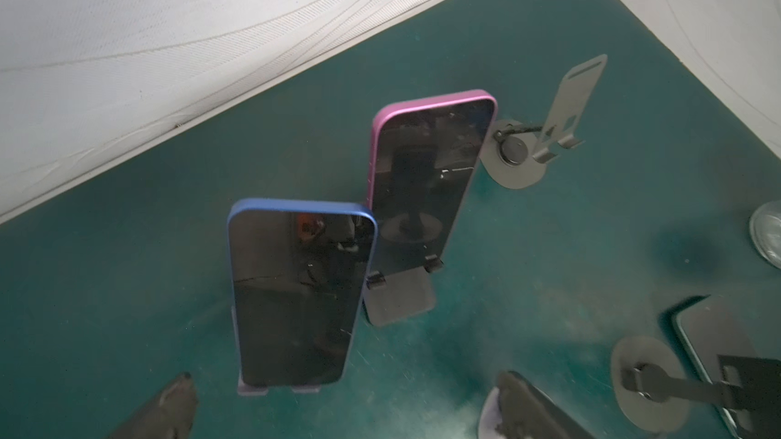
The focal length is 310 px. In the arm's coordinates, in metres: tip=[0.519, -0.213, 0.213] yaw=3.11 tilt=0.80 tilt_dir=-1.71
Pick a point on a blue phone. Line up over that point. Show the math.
Blue phone: at (299, 295)
Where the gripper would land: (325, 363)
Offset right in the picture ≈ -0.017 m
Offset up in the picture ≈ 0.036 m
Picture right, in the arm's axes = (cos(yaw), sin(yaw)) = (cos(3.11), sin(3.11)) = (-1.000, 0.032)
Picture up, in the arm's axes = (-sin(yaw), cos(yaw)) = (-0.032, -1.000)
Move = offset right · picture right + offset up · picture up = -0.017 · (-1.000, 0.032) + 0.036 · (-0.032, -1.000) = (0.016, -0.037) m
Target = tip + move = (0.519, -0.213) + (0.016, -0.037) = (0.535, -0.250) m
Distance to move = √(0.016² + (-0.037)²) = 0.040 m
Already lined up (within 0.02 m)? 0.040 ≥ 0.02, so no
